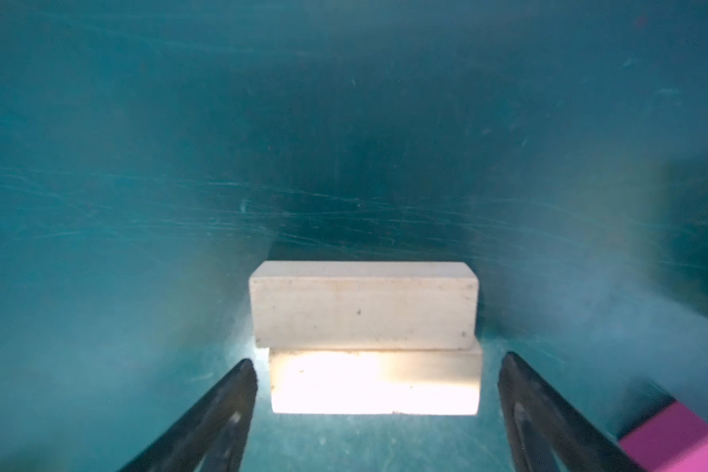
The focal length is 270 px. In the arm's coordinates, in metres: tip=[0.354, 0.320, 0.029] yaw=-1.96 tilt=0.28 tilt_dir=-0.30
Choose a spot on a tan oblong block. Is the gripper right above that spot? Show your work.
Tan oblong block: at (335, 382)
Where the gripper would land: (368, 373)
Gap right in the image: about -0.011 m
Gap up in the image: about -0.004 m
Image right, in the arm's axes = (cos(yaw), sin(yaw)) = (cos(-1.96), sin(-1.96)) = (-0.379, -0.925)
Image up, in the arm's axes = (-sin(yaw), cos(yaw)) = (0.925, -0.379)
Move = gap right * image right + gap up * image up = -0.011 * (-0.379, -0.925) + (-0.004) * (0.925, -0.379) = (0.000, 0.012) m
Target = tip + move = (0.354, 0.320) + (0.000, 0.012) = (0.354, 0.332) m
Length of the move = sqrt(0.000^2 + 0.012^2) = 0.012 m
Lined up (within 0.02 m)? 0.012 < 0.02, so yes
